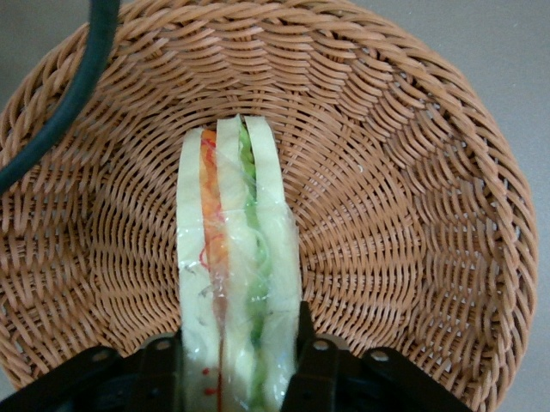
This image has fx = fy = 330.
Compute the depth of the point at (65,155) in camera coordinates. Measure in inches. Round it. 7 in from the camera.
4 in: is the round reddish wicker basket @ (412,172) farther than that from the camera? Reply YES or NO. YES
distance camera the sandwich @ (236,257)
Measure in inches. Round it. Depth: 5 in.
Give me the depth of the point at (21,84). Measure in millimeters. 160 mm.
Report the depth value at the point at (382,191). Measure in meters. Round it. It's roughly 0.20 m from the lens.
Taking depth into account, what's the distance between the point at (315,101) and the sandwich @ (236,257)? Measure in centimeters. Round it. Close to 11 cm.
